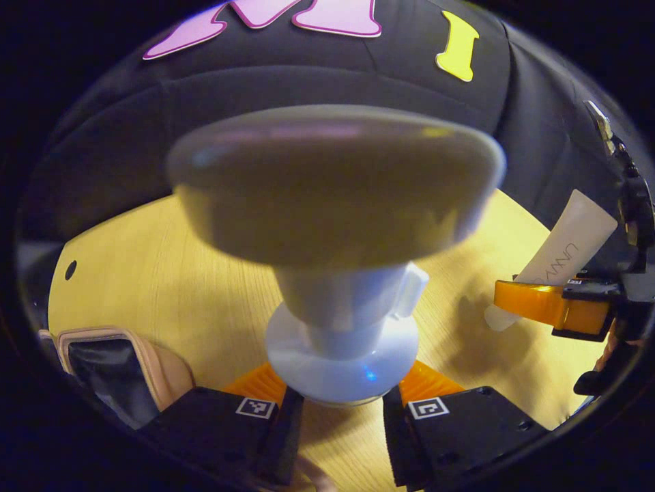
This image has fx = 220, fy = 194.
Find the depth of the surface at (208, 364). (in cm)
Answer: approximately 17.7 centimeters
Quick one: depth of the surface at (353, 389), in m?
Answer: approximately 0.068 meters
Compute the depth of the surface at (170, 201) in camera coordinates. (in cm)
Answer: approximately 36.2 centimeters
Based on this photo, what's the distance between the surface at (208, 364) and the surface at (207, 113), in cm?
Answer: approximately 37.4 centimeters
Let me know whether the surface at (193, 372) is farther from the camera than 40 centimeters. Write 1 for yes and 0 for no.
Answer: 0
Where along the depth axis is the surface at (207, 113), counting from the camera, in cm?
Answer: approximately 23.5 centimeters
